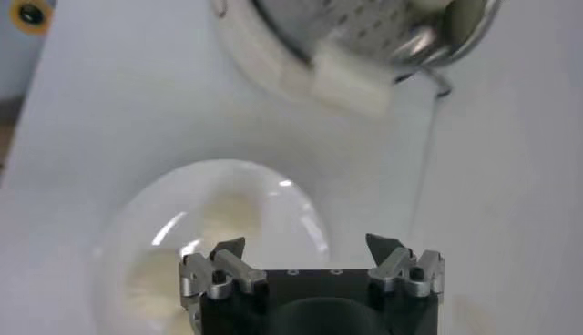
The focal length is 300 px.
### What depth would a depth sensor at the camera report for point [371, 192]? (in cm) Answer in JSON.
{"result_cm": 51.4}

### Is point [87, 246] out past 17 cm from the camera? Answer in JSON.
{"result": true}

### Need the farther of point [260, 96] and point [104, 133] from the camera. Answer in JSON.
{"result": "point [260, 96]"}

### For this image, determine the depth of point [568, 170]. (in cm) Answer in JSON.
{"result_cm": 37.9}

